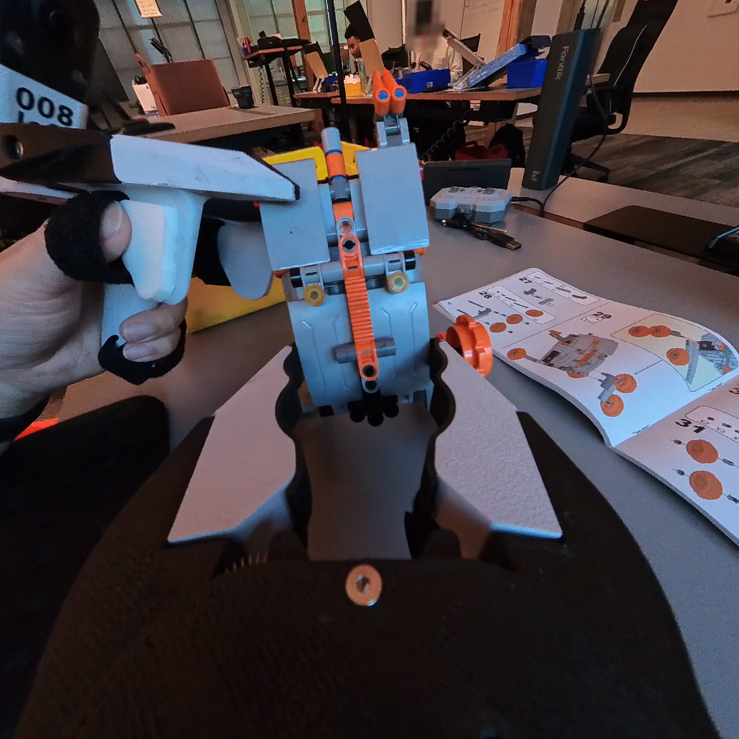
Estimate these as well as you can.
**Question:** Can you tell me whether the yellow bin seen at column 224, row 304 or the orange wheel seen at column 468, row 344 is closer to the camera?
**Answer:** orange wheel

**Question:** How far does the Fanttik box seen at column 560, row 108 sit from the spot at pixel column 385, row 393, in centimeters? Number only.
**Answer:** 54.7

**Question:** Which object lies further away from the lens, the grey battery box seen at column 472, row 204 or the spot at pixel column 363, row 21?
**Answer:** spot at pixel column 363, row 21

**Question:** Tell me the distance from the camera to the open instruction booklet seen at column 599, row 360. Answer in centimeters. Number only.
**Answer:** 21.3

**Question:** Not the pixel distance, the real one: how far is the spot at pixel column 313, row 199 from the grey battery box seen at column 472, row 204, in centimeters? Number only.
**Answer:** 37.2

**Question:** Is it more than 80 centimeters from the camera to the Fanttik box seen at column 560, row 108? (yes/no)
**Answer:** No.

